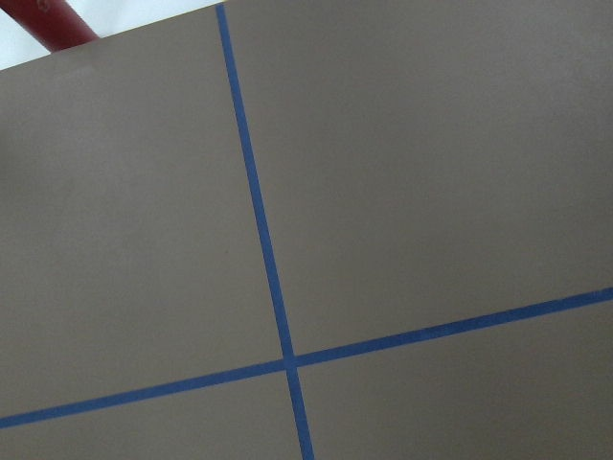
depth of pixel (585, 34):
42cm
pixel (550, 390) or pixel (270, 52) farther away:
pixel (270, 52)
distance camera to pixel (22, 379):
42cm
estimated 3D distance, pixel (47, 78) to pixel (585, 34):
57cm
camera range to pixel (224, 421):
39cm
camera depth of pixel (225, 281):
42cm
